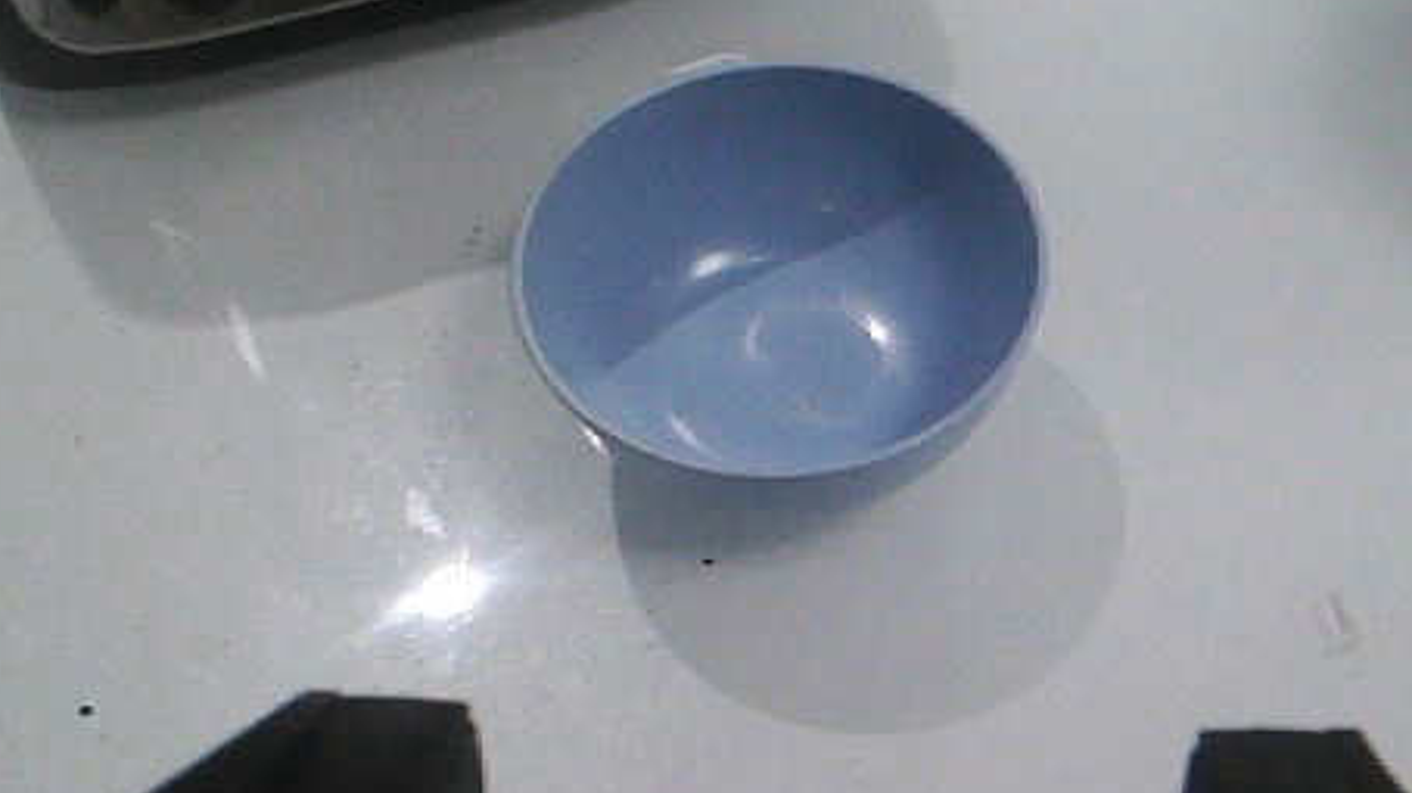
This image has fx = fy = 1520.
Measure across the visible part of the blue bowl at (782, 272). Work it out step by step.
Real size ≈ 13.2 cm
Edges: (511, 272), (1043, 272)
Size in the image = 1043 − 511 = 532 px
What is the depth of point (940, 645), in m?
0.383
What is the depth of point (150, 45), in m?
0.460
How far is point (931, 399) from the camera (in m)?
0.408
